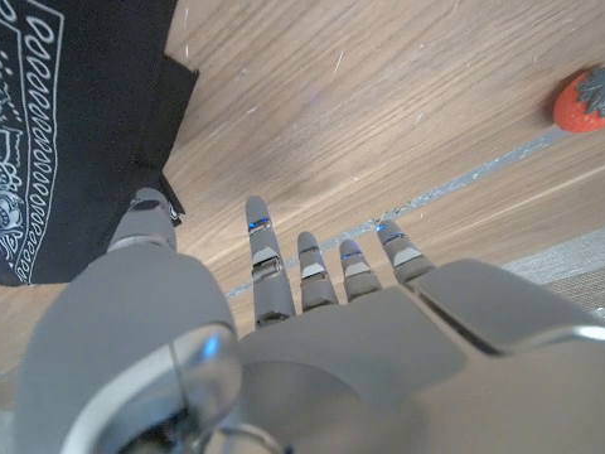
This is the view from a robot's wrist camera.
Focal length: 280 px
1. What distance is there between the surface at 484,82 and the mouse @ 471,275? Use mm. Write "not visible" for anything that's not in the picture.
not visible
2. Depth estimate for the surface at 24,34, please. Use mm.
106mm
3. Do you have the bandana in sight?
yes
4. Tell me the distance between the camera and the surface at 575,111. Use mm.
244mm
